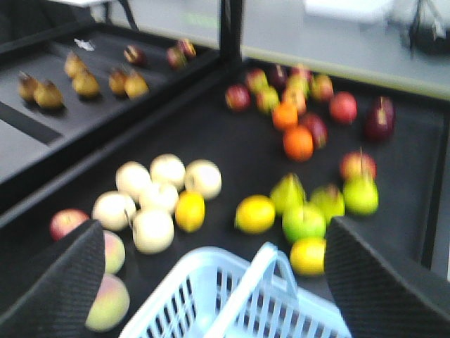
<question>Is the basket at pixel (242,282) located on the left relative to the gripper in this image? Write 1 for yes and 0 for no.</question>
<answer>0</answer>
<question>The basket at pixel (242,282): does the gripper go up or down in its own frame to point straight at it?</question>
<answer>down</answer>
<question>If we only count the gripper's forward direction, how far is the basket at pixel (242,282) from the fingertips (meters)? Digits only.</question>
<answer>0.178</answer>
